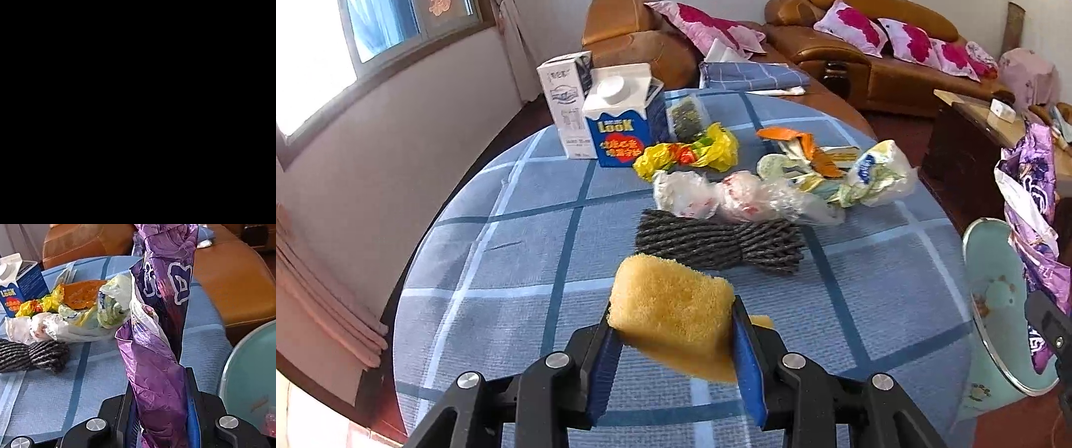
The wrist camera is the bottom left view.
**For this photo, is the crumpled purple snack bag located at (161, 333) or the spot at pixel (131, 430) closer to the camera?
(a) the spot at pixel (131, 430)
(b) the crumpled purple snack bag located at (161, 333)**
a

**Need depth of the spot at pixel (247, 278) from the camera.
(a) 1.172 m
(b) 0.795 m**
b

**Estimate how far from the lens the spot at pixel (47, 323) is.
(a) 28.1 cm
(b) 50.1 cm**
a

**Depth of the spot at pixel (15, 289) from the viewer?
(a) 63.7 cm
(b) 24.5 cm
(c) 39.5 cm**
c

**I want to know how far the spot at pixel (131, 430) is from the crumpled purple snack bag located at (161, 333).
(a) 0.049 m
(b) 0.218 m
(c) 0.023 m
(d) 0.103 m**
a

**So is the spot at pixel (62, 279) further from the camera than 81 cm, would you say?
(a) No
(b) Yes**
a

